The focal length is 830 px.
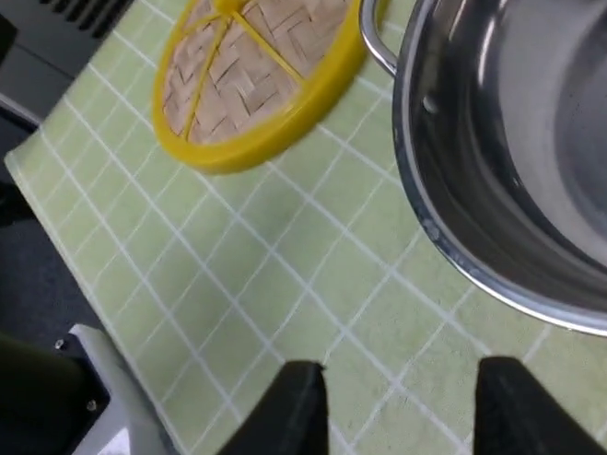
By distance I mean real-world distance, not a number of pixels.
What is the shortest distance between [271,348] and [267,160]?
13.9 cm

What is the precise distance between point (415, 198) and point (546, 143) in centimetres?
8.9

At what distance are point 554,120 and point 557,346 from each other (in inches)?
4.43

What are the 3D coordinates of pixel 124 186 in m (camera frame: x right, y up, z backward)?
(-0.144, 0.033, -0.689)

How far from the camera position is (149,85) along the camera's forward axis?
0.734 metres

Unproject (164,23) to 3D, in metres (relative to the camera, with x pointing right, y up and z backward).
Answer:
(-0.125, 0.184, -0.762)

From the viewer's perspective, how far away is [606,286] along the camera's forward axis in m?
0.319

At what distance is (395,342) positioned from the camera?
1.402 ft

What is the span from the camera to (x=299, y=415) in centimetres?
9.8

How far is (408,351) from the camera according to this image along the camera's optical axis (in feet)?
1.376

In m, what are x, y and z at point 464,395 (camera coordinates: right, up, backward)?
(0.075, -0.078, -0.387)

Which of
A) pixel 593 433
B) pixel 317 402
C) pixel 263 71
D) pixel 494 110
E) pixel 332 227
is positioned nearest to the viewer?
pixel 317 402

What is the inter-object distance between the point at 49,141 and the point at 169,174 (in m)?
0.232

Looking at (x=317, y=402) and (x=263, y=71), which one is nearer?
(x=317, y=402)

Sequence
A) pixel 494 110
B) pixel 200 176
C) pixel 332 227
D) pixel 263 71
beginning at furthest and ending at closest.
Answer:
1. pixel 200 176
2. pixel 263 71
3. pixel 332 227
4. pixel 494 110

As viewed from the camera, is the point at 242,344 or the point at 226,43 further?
the point at 226,43

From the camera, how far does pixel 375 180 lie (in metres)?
0.487

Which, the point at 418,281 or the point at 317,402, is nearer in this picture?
the point at 317,402

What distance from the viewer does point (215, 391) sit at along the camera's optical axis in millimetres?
508

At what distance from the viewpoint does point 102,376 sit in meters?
0.534

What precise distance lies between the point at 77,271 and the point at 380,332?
331 mm

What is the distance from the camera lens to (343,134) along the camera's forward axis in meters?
0.525

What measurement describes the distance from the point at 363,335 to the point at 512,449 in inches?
13.94
